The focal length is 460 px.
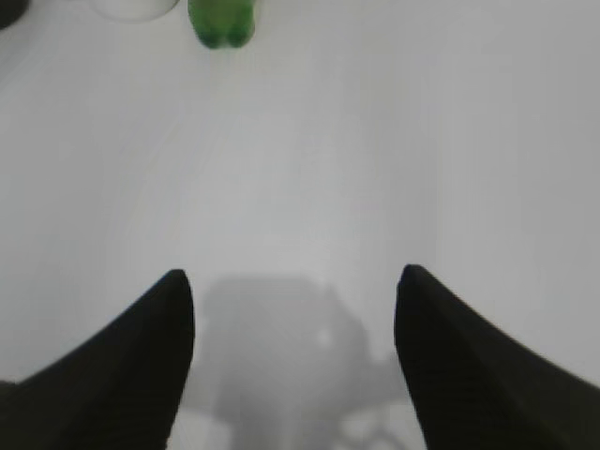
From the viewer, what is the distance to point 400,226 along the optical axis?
35.5 centimetres

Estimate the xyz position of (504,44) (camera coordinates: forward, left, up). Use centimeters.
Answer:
(46.0, -20.1, 16.2)

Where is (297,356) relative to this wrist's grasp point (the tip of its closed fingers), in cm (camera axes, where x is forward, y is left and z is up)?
(18.4, 0.2, -7.3)

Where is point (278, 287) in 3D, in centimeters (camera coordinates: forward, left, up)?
(32.7, 1.6, -5.7)

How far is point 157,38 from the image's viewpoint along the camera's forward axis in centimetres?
43.6

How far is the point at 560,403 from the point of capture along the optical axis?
2.55 inches

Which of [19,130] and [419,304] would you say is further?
[19,130]

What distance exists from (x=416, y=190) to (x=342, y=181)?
0.06 meters

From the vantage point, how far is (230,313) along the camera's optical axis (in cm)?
31.6

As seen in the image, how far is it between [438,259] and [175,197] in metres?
0.20

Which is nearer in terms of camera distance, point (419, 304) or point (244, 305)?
point (419, 304)

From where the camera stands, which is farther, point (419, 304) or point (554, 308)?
point (554, 308)

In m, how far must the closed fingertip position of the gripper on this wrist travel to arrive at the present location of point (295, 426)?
0.20

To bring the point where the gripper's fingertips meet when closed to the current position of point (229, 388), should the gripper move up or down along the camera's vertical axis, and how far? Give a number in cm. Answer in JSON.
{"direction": "down", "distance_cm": 8.9}

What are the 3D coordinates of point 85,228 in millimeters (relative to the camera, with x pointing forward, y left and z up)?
(341, 159, -15)

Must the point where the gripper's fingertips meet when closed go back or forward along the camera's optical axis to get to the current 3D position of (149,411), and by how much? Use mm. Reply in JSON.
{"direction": "back", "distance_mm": 33}

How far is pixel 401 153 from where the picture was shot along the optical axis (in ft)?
1.28

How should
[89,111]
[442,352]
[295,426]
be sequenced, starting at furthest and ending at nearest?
[89,111], [295,426], [442,352]

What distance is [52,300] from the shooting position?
0.31 metres

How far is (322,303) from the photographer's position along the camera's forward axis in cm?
32.3

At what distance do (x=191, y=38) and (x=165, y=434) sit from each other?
0.41 m

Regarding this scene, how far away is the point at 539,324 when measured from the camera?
1.066ft

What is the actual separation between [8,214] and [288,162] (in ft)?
0.70

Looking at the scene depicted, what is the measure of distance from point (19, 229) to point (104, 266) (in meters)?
0.07

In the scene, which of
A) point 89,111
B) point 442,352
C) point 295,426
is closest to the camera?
point 442,352

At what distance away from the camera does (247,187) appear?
365 millimetres

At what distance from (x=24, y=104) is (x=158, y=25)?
140 mm
